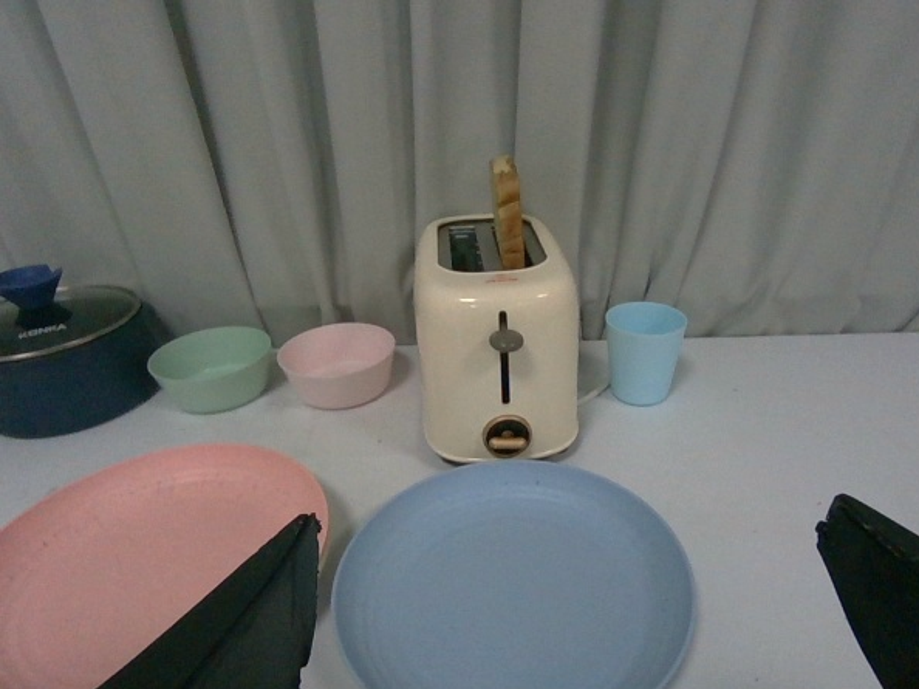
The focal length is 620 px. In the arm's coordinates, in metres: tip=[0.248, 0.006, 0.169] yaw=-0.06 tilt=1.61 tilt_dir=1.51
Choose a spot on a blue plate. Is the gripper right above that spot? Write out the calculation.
Blue plate: pixel (514, 598)
Where the gripper would land: below the picture
Error right in the picture: about -0.005 m
Error up in the picture: about 0.212 m
Picture right, in the arm's axes = (cos(yaw), sin(yaw)) = (cos(-0.06), sin(-0.06)) = (0.998, -0.060)
Picture up, in the arm's axes = (-sin(yaw), cos(yaw)) = (0.060, 0.998)
Move = error right * picture right + error up * picture up = -0.005 * (0.998, -0.060) + 0.212 * (0.060, 0.998) = (0.008, 0.212) m
Goal = tip + move = (0.248, 0.006) + (0.008, 0.212) = (0.256, 0.218) m
Length of the move = sqrt(0.008^2 + 0.212^2) = 0.212 m
Lined up (within 0.02 m)? 0.212 >= 0.02, so no
